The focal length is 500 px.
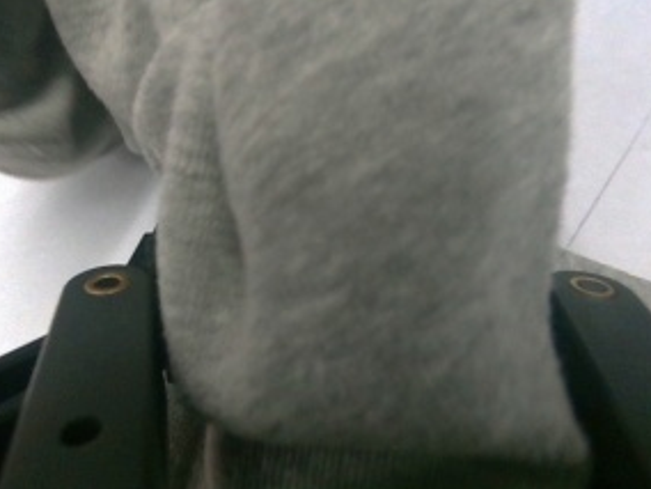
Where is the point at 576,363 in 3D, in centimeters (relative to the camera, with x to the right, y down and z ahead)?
(3.4, 1.7, 7.1)

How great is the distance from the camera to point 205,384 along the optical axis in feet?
0.21

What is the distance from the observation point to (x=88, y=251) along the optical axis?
0.13 meters

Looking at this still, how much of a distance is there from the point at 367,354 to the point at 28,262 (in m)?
0.10

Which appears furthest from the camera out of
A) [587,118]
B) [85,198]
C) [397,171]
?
[587,118]

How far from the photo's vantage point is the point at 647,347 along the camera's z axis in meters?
0.07

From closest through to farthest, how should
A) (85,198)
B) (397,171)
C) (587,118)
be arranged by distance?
(397,171)
(85,198)
(587,118)

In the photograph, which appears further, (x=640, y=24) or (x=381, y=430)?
(x=640, y=24)

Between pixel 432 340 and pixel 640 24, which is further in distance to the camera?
pixel 640 24

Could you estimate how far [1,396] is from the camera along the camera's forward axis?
6.6cm

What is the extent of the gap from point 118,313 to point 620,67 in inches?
6.07

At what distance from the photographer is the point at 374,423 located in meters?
0.06

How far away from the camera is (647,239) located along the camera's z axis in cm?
14.6

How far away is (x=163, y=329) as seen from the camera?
0.07 meters

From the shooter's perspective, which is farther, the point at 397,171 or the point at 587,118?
the point at 587,118

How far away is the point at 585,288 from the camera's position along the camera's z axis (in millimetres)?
86

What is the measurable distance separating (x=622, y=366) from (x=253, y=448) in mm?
49

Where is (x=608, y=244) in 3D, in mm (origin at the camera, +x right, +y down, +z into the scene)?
(79, 0, 144)

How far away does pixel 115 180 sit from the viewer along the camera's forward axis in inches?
5.10

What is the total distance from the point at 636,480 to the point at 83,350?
0.07m

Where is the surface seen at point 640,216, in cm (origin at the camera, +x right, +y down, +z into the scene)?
(8.9, -0.8, 14.7)
